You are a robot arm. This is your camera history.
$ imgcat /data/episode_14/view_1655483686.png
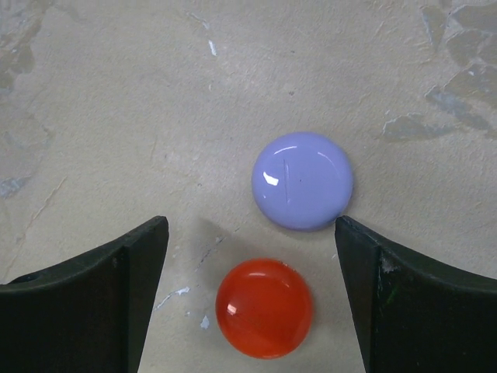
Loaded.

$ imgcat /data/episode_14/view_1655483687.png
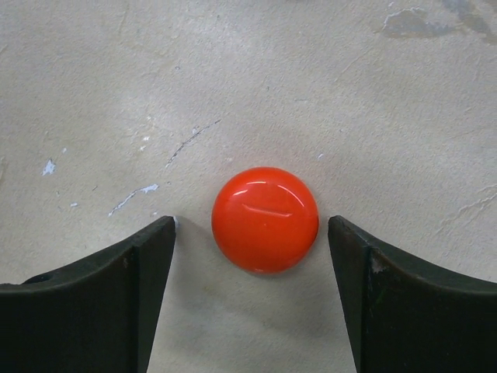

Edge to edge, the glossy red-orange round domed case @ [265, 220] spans 50 mm.
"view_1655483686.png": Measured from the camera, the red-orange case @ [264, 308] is 147 mm away.
